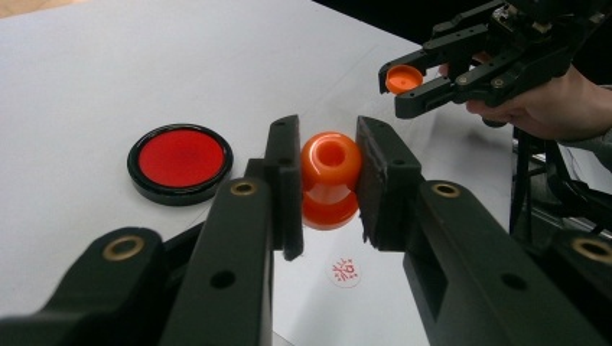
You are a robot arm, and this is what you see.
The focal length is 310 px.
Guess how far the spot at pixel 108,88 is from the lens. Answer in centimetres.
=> 26.6
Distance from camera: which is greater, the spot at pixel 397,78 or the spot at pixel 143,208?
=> spot at pixel 397,78
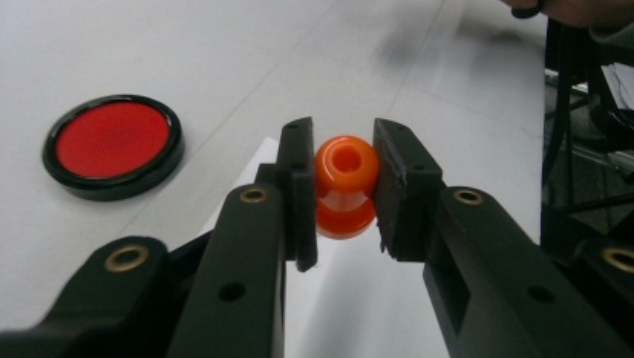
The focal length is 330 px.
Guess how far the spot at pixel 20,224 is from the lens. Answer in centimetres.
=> 16.0
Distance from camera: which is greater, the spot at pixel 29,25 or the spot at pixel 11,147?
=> spot at pixel 29,25
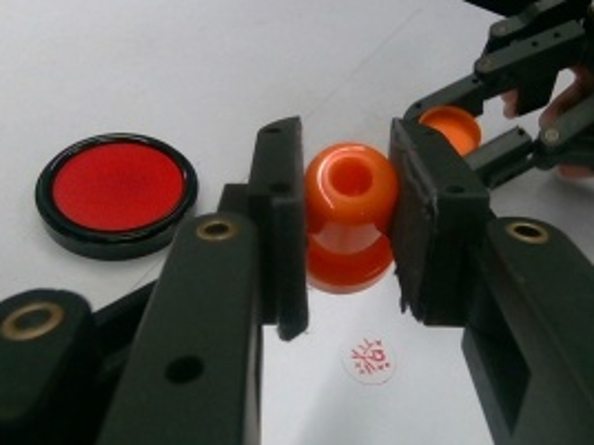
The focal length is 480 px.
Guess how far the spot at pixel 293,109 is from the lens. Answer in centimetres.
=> 29.8
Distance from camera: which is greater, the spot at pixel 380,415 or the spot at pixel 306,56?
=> spot at pixel 306,56
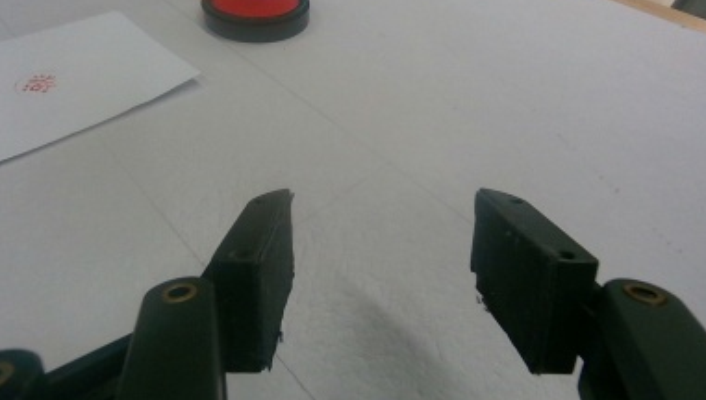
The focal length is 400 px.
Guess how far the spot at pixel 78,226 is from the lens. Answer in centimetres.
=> 14.9
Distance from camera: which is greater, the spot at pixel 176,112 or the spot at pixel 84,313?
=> spot at pixel 176,112
